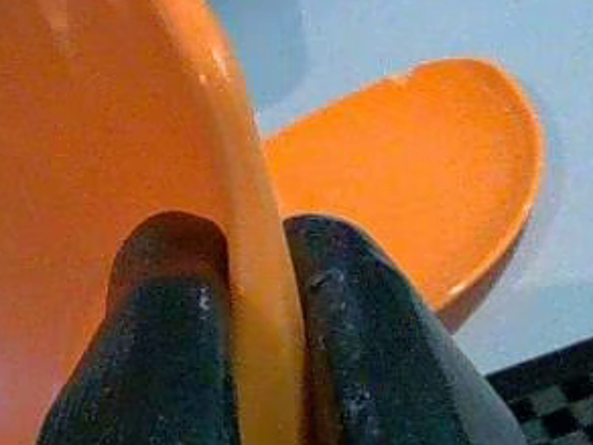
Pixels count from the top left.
Depth of the spot at pixel (330, 143) from the viewer? A rough figure will do. Write numbers in words. Forty-six centimetres
Depth of the spot at pixel (293, 255) from the viewer? A rough figure will do. Write numbers in words. Eight centimetres
Depth of the spot at pixel (356, 246) from the viewer? A rough figure will do. Write numbers in words. Eight centimetres
Depth of the spot at pixel (143, 352) from the viewer? A rough figure will do. Write numbers in words. Six centimetres
Depth of the spot at pixel (242, 112) from the viewer? A rough figure will do. Write numbers in words. Eight centimetres
